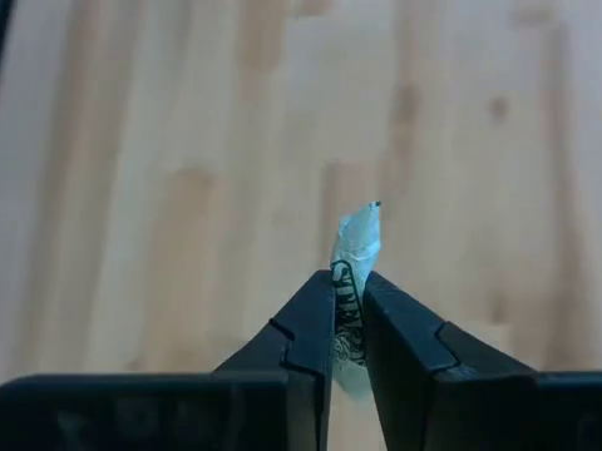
Operator: Can you see whether the surface at x=499, y=365 or the surface at x=489, y=58 is farther from the camera?
Robot: The surface at x=489, y=58, by depth.
Operator: what is distance of the surface at x=384, y=117 to the camera
Roughly is fine.
Robot: Depth: 31 centimeters.
Operator: Which is nearer to the camera, would you say: the surface at x=33, y=352 or the Stevia sachet at x=355, y=271?
Robot: The Stevia sachet at x=355, y=271 is closer.
